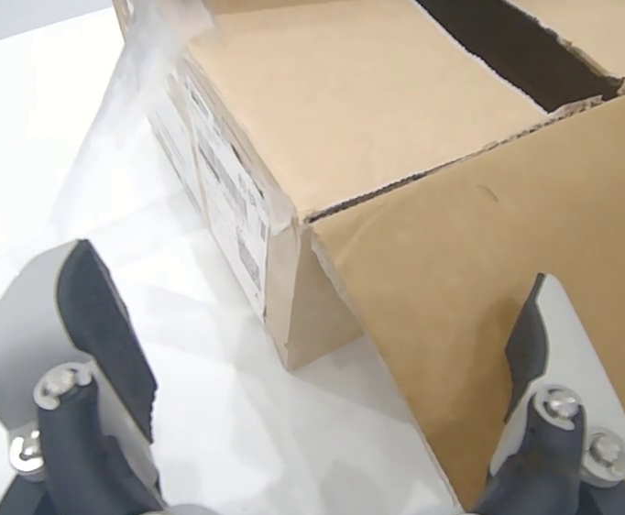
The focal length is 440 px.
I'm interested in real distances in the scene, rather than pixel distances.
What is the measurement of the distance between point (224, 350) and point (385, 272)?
174 mm

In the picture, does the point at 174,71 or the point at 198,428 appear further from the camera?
the point at 198,428

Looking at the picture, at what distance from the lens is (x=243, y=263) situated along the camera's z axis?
0.772ft

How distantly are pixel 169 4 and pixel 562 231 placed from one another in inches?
6.58

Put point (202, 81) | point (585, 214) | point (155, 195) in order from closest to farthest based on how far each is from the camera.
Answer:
point (585, 214)
point (202, 81)
point (155, 195)

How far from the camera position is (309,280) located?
171 millimetres

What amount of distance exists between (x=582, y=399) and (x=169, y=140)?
0.908 feet

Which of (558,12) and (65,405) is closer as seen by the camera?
(65,405)

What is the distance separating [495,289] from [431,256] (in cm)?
2.1

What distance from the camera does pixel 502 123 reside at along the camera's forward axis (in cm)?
15.5

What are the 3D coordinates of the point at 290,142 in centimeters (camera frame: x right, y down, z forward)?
(-0.7, -3.9, 14.7)

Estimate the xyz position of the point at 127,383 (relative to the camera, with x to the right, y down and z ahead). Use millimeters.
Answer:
(-43, 29, 101)

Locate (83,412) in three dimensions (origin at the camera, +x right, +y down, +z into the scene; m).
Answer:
(-0.041, 0.028, 0.076)

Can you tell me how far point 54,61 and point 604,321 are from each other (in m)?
0.456

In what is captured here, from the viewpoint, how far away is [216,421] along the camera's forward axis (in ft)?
0.821

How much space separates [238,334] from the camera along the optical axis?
0.277m

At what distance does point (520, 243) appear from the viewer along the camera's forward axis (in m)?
0.131

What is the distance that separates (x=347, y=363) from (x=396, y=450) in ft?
0.187

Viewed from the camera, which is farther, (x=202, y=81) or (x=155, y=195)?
(x=155, y=195)

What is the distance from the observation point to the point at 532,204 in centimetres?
13.7

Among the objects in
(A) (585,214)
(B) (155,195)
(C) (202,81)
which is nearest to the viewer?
(A) (585,214)

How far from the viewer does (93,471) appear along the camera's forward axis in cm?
6.9

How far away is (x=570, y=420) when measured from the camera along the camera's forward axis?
0.258ft
